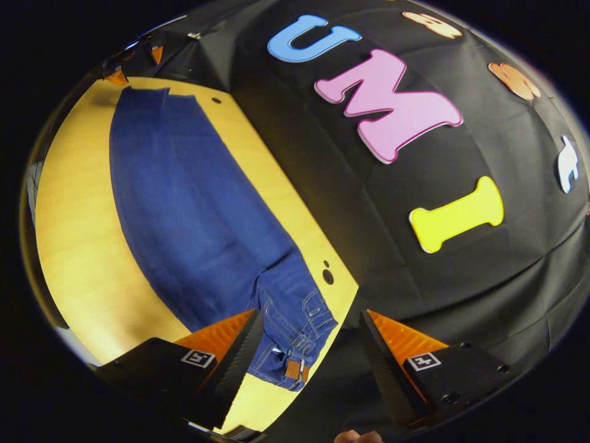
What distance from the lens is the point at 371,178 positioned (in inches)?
20.45

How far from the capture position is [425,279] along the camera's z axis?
498 mm

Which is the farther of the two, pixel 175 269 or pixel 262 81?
pixel 262 81

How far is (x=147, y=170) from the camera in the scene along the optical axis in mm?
280

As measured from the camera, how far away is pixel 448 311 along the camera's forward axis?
0.460 meters

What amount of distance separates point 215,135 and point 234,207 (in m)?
0.296

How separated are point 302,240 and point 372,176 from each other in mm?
291

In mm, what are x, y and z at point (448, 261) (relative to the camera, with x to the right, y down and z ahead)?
(458, 136, 447)

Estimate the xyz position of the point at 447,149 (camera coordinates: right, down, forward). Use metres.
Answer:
(0.395, -0.221, 0.369)

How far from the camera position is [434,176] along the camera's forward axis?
416 millimetres

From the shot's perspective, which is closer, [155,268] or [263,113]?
[155,268]

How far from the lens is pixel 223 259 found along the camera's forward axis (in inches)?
12.24

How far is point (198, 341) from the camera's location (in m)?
0.080

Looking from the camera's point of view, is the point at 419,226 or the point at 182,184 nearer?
the point at 182,184

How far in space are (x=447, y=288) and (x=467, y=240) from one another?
0.196 meters

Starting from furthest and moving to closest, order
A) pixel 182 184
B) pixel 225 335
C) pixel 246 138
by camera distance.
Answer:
pixel 246 138, pixel 182 184, pixel 225 335

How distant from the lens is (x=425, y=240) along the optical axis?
46.7 centimetres

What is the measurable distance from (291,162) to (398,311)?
2.380ft

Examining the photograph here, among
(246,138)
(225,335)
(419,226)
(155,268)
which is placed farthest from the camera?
(246,138)

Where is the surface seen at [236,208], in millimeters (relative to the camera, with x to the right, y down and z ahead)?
(-129, -33, 418)

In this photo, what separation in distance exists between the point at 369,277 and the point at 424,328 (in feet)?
1.027

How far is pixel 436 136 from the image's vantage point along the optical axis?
1.214 ft

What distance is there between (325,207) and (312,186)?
89mm
